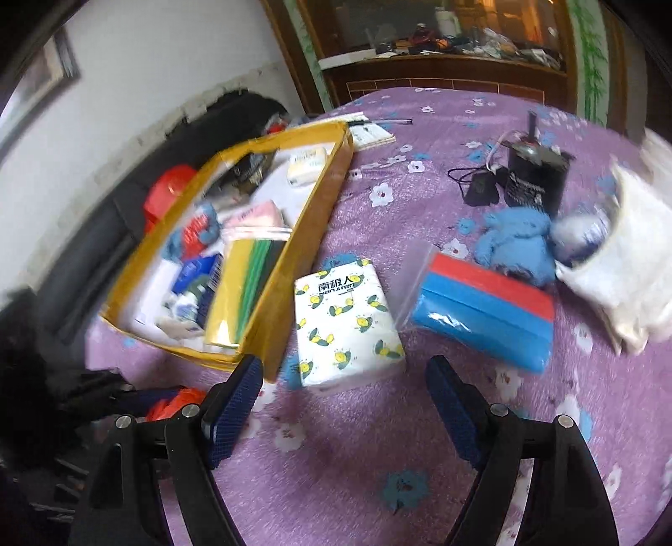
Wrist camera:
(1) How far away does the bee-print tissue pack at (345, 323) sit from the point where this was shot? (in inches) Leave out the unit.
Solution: 5.3
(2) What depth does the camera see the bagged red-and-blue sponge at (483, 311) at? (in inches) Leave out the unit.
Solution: 4.6
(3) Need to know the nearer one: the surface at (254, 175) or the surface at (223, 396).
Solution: surface at (223, 396)
